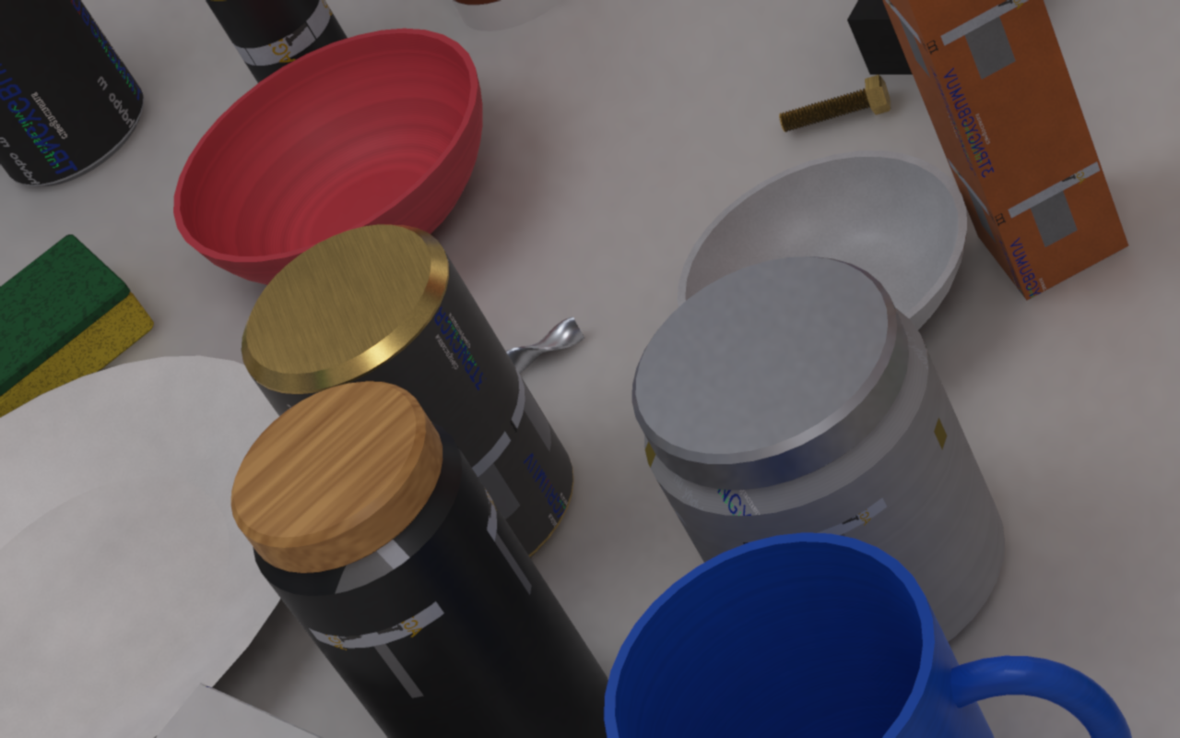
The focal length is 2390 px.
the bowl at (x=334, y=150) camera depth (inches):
39.8
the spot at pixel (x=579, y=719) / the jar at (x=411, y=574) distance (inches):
3.6
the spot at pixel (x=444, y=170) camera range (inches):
36.0
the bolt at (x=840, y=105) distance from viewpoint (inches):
35.4
